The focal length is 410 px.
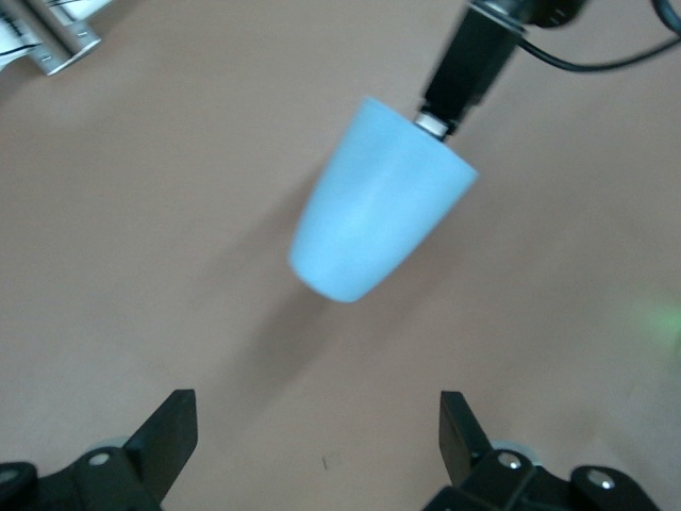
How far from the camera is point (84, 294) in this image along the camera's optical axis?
542mm

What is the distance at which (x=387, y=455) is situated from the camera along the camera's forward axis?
0.589m

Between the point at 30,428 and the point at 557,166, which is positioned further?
the point at 557,166

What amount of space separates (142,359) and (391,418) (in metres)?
0.354

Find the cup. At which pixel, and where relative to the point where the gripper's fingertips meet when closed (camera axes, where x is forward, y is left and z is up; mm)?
[378, 218], offset (157, -37, 94)

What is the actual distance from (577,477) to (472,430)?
0.097ft

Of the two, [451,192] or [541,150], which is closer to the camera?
[451,192]

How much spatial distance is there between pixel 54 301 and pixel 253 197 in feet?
0.962

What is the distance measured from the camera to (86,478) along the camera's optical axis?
9.7 cm

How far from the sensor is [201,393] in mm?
556

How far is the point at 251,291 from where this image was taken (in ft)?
1.888

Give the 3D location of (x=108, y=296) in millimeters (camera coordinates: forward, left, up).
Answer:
(546, 314, -49)

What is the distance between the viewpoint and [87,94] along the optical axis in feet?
1.836

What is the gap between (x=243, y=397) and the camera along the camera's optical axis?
564 mm

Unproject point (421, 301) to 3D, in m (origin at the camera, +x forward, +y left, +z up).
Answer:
(0.613, -0.116, -0.062)

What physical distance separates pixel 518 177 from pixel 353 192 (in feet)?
1.413

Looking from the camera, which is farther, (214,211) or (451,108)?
(214,211)

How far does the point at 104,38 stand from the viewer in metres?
0.569
